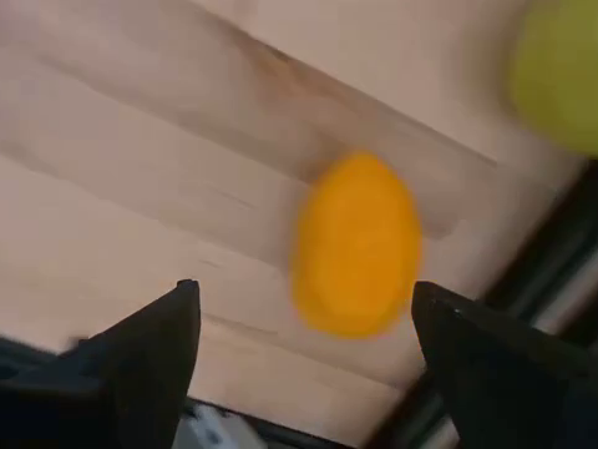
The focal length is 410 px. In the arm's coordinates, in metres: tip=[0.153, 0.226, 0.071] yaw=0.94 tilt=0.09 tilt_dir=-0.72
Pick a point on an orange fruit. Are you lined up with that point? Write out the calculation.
Orange fruit: pixel (356, 243)
Spot straight below the gripper: (303, 206)
Gap right in the image ≈ 0.020 m
Gap up in the image ≈ -0.009 m
Image right, in the arm's axes = (cos(yaw), sin(yaw)) = (cos(0.94), sin(0.94)) = (0.590, 0.808)
Image up, in the arm's axes = (-sin(yaw), cos(yaw)) = (-0.808, 0.590)
Move = gap right × image right + gap up × image up = 0.020 × (0.590, 0.808) + (-0.009) × (-0.808, 0.590) = (0.019, 0.011) m
Target = tip + move = (0.153, 0.226) + (0.019, 0.011) = (0.172, 0.237) m
Length of the move = √(0.019² + 0.011²) = 0.022 m
Lined up (within 0.02 m)? 0.022 ≥ 0.02, so no
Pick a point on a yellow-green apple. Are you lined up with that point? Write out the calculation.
Yellow-green apple: pixel (594, 72)
Spot straight below the gripper: (303, 206)
Gap right in the image ≈ 0.080 m
Gap up in the image ≈ 0.055 m
Image right, in the arm's axes = (cos(yaw), sin(yaw)) = (cos(0.94), sin(0.94)) = (0.590, 0.808)
Image up, in the arm's axes = (-sin(yaw), cos(yaw)) = (-0.808, 0.590)
Move = gap right × image right + gap up × image up = 0.080 × (0.590, 0.808) + 0.055 × (-0.808, 0.590) = (0.003, 0.097) m
Target = tip + move = (0.153, 0.226) + (0.003, 0.097) = (0.156, 0.323) m
Length of the move = √(0.003² + 0.097²) = 0.097 m
Lined up (within 0.02 m)? 0.097 ≥ 0.02, so no
